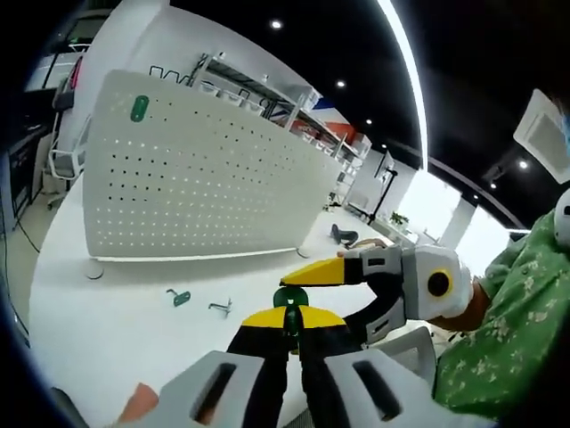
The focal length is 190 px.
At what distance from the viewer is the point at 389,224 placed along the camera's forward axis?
3.240 m

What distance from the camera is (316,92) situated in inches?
103.18

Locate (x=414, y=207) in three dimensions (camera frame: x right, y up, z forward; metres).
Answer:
(3.648, 0.322, 4.640)

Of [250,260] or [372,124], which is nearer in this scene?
[250,260]

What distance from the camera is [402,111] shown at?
9.261 ft

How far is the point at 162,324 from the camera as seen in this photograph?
23.4 centimetres

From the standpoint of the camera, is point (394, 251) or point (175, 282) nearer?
point (394, 251)

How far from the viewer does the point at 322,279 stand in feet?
0.422

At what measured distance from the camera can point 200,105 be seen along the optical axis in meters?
0.258

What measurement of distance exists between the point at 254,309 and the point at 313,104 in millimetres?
3238

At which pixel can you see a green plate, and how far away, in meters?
(292, 299), 0.121 meters

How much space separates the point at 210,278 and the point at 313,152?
0.428 m

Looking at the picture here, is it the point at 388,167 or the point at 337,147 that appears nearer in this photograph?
the point at 388,167

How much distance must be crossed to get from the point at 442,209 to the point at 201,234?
597.5 cm

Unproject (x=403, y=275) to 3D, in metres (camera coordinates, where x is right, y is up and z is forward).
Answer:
(0.115, -0.057, 0.159)

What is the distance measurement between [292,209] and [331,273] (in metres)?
0.463

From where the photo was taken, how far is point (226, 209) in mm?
423

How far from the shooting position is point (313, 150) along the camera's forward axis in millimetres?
504
